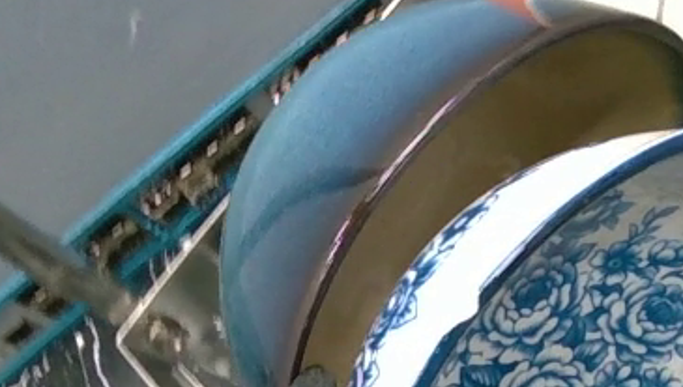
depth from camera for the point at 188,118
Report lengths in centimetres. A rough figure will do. 33 cm
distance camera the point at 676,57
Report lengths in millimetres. 196 mm
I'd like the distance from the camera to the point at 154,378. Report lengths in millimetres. 329 mm
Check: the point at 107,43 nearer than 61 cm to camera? Yes
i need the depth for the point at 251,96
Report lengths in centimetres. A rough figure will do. 32 cm
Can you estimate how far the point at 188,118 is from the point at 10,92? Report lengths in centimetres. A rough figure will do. 11 cm
